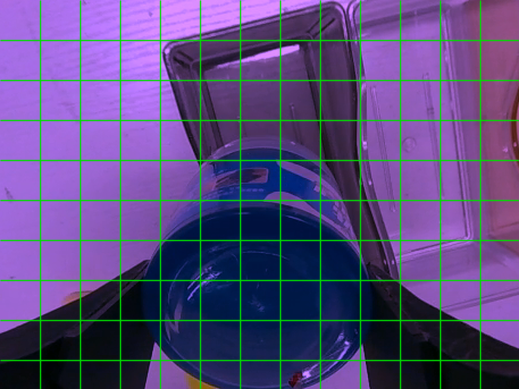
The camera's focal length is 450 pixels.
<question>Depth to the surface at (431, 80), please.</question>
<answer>0.266 m</answer>
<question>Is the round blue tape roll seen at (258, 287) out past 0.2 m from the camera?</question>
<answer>no</answer>
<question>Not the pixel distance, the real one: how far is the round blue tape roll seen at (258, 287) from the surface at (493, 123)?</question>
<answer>0.222 m</answer>
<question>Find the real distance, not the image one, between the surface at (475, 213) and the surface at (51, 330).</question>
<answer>0.269 m</answer>
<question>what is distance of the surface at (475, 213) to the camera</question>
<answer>0.285 m</answer>
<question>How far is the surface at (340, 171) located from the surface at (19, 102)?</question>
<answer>0.188 m</answer>
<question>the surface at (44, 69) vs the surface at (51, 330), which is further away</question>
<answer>the surface at (44, 69)</answer>
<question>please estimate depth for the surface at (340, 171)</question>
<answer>0.267 m</answer>
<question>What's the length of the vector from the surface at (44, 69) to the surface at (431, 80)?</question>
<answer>0.222 m</answer>
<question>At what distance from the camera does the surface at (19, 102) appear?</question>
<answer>0.259 m</answer>
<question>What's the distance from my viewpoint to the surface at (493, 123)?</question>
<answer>0.273 m</answer>
